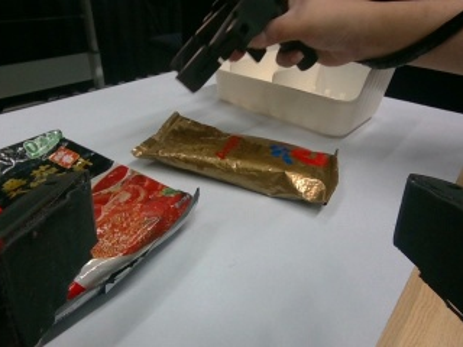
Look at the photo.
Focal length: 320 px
[request] From the camera's view, to reach the gold packet, which way must the white tray at (x=314, y=101) travel horizontally?
[reply] Left.
[request] Picture-wise, does getting the white tray at (x=314, y=101) to the gold packet require moving it down or up?
[reply] Down.
